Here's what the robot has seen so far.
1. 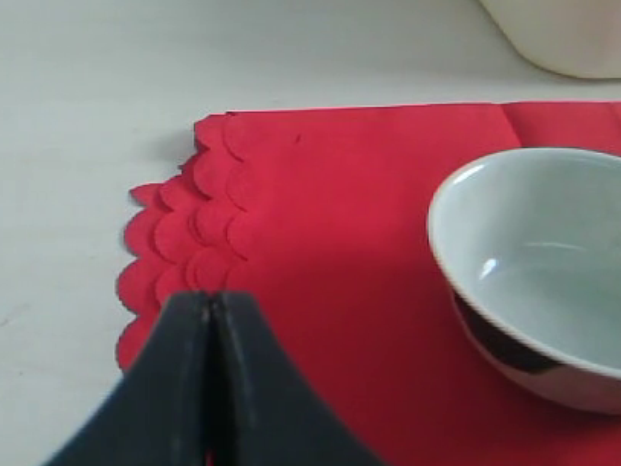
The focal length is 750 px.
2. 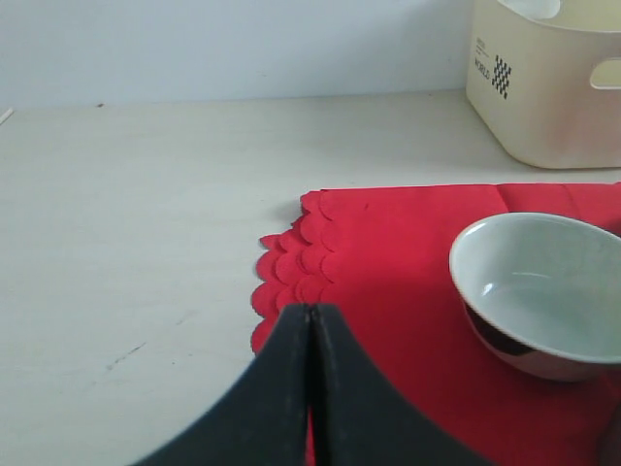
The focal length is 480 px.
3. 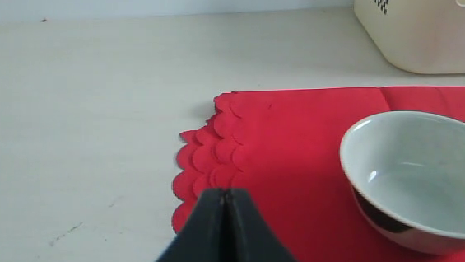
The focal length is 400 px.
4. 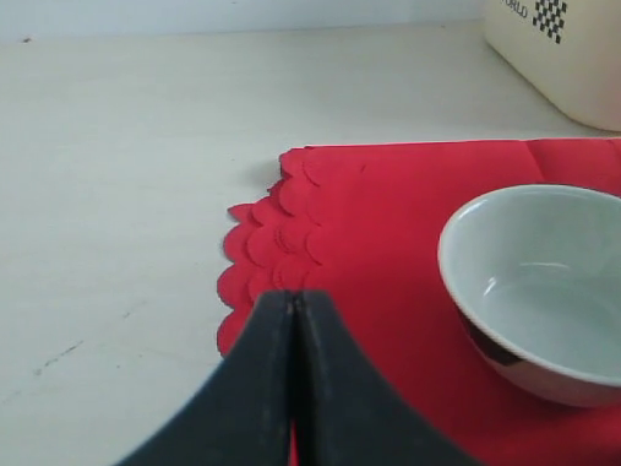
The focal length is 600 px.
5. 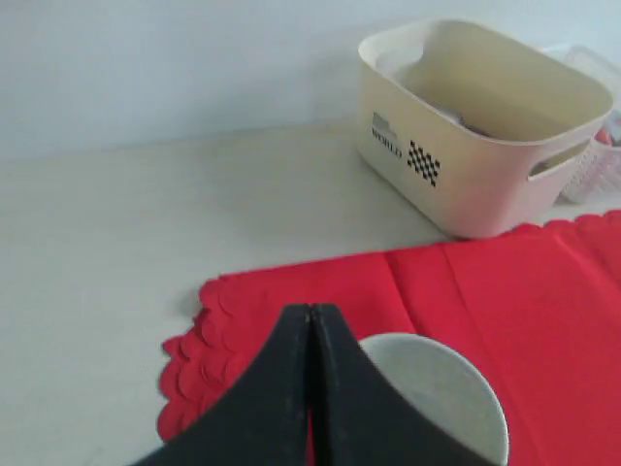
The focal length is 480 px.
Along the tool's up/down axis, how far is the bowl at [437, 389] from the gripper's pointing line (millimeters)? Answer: down by 199
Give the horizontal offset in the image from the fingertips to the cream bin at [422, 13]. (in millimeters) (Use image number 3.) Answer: right by 217
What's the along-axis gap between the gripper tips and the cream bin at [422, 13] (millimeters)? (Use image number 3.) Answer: 356
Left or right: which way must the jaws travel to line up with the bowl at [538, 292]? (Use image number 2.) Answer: right
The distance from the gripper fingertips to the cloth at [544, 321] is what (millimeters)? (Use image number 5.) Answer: 391
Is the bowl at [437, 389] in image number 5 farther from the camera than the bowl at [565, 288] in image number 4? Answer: yes
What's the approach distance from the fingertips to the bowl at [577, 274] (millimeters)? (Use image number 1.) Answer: 185
